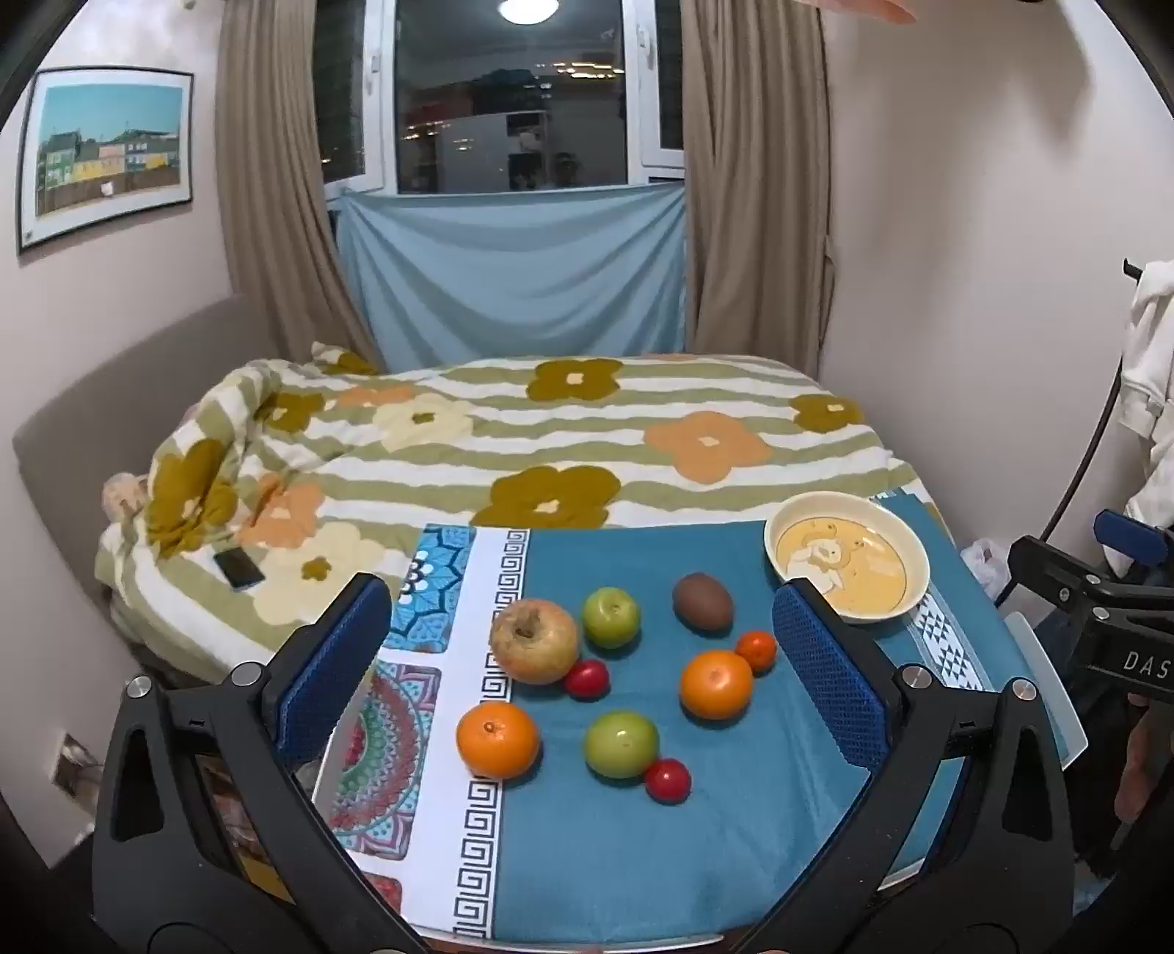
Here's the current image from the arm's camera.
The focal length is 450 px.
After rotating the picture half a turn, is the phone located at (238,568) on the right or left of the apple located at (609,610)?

Right

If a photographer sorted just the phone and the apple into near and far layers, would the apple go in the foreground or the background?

The foreground

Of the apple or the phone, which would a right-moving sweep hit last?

The apple

